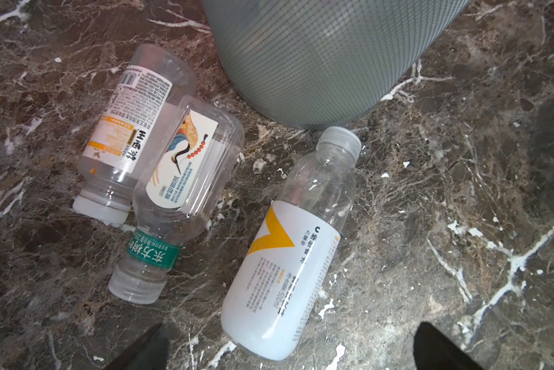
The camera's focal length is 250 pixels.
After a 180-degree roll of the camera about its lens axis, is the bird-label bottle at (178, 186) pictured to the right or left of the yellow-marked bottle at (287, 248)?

right

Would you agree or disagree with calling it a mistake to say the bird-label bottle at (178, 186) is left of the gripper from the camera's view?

disagree

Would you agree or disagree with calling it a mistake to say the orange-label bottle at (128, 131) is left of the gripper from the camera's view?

disagree

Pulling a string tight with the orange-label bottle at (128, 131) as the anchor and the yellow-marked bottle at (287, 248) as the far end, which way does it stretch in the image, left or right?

right

